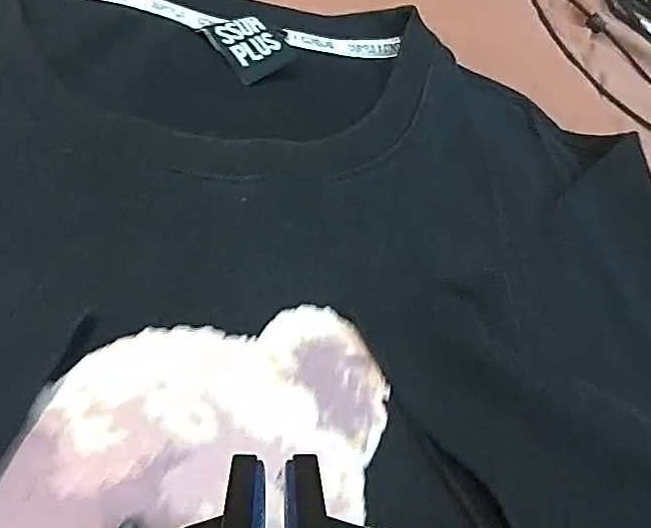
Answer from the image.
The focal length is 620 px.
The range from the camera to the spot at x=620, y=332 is 256 mm.
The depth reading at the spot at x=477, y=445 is 195 mm.
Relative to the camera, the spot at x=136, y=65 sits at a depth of 219 mm.
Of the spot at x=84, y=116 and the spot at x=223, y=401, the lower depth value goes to the spot at x=223, y=401.
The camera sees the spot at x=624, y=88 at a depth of 398 mm.
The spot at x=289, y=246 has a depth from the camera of 206 mm.
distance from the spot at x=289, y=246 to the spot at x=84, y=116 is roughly 84 mm
